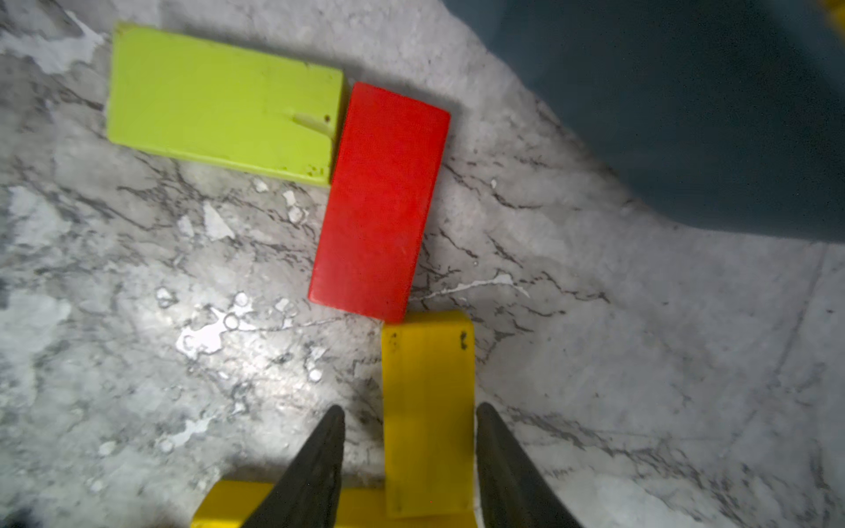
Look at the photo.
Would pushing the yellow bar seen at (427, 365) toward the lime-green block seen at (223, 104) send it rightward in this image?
No

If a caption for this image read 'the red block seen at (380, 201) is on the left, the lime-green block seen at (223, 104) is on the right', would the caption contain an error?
Yes

